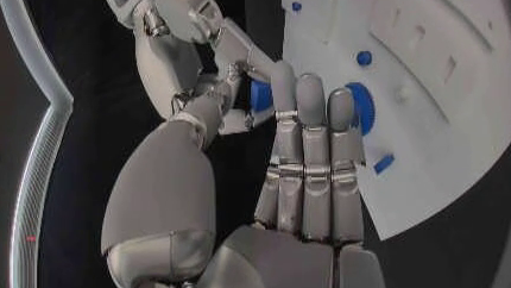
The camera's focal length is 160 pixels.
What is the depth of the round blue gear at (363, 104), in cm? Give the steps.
Physical size ≈ 5.0 cm
Opposite edges: (356, 82), (371, 127)
Apparent size = √((371 - 356)² + (127 - 82)²) = 47 px
Depth = focal length × physical size / apparent size = 160 × 5.0 / 47 = 17.0 cm
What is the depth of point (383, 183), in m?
0.168
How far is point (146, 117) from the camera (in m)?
0.844
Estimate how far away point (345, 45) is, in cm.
18.7
